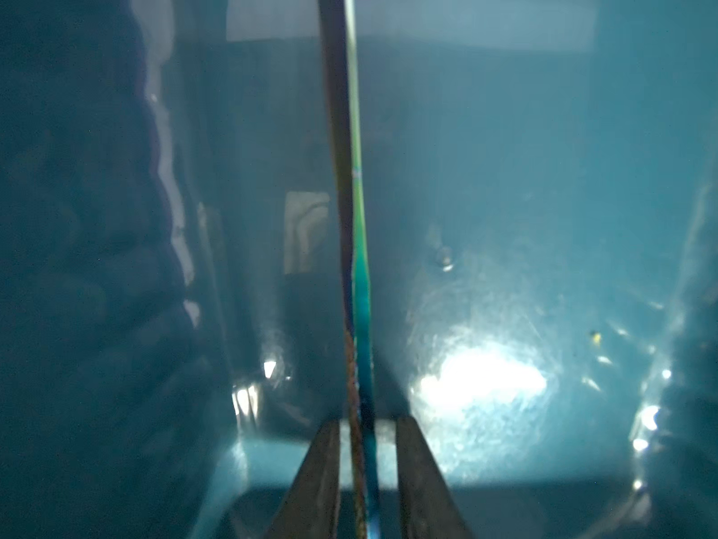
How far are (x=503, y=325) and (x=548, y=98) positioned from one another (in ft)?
0.179

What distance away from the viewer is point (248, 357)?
0.087 metres

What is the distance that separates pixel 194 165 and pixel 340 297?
0.047 m

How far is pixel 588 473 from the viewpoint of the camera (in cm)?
9.9

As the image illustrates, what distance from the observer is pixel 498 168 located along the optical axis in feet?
0.242

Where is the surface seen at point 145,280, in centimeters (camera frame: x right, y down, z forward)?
(-4.9, 0.2, 7.1)

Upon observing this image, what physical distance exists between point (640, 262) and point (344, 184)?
0.081 meters

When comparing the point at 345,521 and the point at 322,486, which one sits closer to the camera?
the point at 322,486

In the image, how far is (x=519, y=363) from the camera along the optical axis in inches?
3.48

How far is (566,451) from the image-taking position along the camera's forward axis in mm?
97

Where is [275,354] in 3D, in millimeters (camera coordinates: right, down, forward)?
(-24, 23, 87)

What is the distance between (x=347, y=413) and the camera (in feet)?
0.306

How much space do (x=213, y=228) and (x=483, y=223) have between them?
69 millimetres

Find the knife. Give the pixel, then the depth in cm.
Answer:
(357,234), 7.8 cm

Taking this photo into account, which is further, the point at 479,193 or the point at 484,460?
the point at 484,460

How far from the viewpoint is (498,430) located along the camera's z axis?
0.311 feet

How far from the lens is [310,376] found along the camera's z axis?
89 mm
